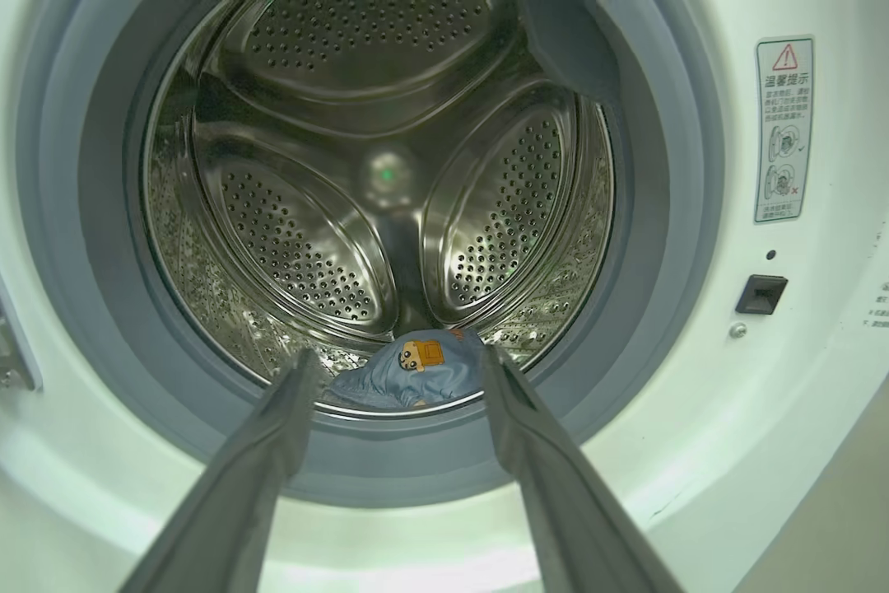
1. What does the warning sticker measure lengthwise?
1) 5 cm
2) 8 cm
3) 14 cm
2)
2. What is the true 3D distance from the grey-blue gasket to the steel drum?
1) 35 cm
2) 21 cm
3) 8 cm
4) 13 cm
1)
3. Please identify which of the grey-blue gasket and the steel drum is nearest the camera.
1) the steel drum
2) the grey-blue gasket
2)
